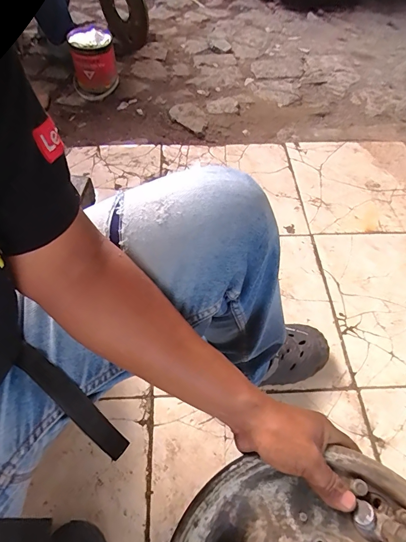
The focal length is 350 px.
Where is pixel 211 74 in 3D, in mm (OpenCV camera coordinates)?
(34, -770, 1373)

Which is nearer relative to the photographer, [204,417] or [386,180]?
[204,417]

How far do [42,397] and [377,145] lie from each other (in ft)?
3.956

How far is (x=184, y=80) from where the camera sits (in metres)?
1.331

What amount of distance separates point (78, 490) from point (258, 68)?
1513 mm

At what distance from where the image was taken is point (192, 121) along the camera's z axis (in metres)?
1.180

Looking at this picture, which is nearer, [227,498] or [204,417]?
[227,498]

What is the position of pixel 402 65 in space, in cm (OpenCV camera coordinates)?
(80.3, -82.5, 140.7)

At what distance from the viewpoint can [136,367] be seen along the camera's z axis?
1.076ft

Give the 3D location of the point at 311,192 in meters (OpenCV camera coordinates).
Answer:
(0.321, -0.231, 1.037)

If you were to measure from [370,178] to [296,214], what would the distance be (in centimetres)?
28.4

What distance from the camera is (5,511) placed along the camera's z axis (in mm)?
325

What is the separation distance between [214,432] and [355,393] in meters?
0.291

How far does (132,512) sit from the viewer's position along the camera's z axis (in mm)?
583

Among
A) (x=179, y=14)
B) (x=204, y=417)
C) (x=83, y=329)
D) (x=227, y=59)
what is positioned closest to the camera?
(x=83, y=329)

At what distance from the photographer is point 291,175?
1.073 meters

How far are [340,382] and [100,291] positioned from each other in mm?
586

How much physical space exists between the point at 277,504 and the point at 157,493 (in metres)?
0.343

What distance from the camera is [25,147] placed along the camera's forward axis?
0.246 meters

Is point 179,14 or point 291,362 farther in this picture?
point 179,14

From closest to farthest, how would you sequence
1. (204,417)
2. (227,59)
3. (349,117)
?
(204,417), (349,117), (227,59)

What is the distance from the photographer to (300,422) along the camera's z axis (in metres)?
0.335

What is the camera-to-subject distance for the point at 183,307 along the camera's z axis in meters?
0.367
